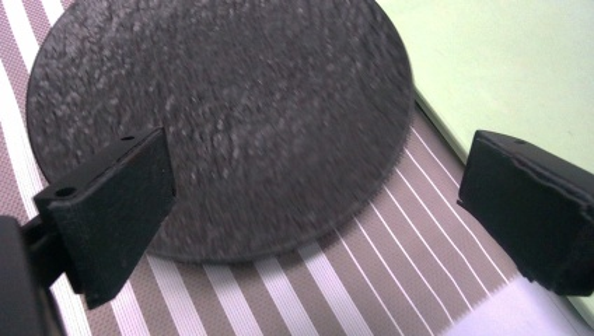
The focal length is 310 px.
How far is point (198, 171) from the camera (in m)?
0.157
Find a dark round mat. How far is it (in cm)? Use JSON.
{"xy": [217, 118], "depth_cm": 17.2}
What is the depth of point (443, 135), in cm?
18.2
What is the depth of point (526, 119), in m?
0.187
